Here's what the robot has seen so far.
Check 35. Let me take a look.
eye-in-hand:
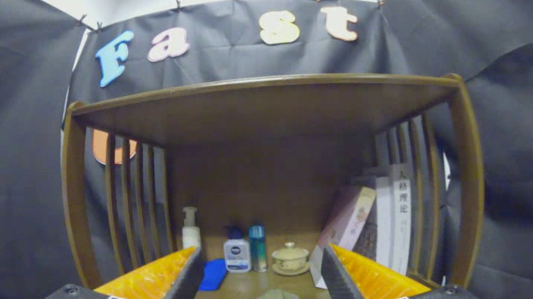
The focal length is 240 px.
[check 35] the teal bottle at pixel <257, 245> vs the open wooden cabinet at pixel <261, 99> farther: The teal bottle
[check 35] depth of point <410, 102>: 31.0 cm
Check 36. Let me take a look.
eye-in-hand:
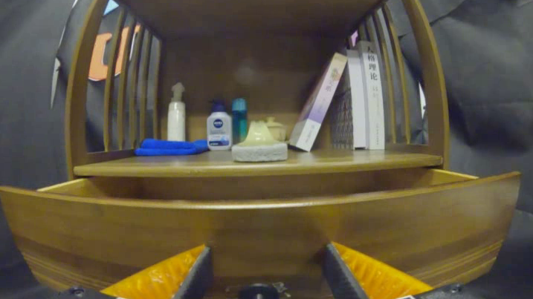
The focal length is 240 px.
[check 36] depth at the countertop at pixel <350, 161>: 28.2 cm
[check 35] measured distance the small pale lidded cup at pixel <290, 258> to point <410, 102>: 41.6 cm
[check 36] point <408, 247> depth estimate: 14.9 cm
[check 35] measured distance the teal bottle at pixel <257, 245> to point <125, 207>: 30.7 cm
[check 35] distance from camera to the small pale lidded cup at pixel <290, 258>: 45.9 cm
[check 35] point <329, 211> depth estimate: 54.7 cm
